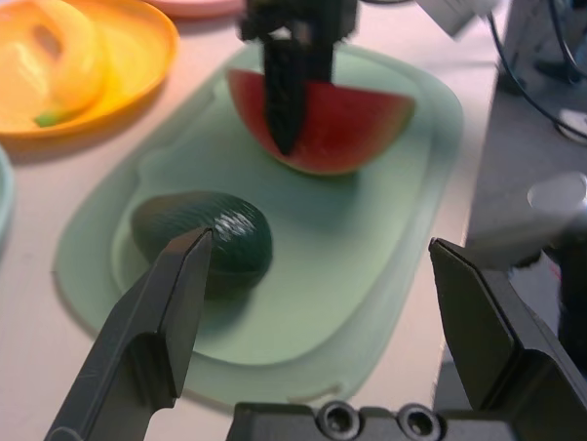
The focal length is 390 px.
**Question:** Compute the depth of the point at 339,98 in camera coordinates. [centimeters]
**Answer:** Maybe 23 cm.

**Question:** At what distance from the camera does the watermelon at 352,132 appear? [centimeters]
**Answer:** 24 cm from the camera.

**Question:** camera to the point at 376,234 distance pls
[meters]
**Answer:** 0.26 m.

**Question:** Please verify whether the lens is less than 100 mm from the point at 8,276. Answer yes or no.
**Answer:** No.

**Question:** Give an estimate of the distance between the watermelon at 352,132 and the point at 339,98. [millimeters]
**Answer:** Around 23 mm.

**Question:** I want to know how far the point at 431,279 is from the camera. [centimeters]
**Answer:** Maybe 24 cm.

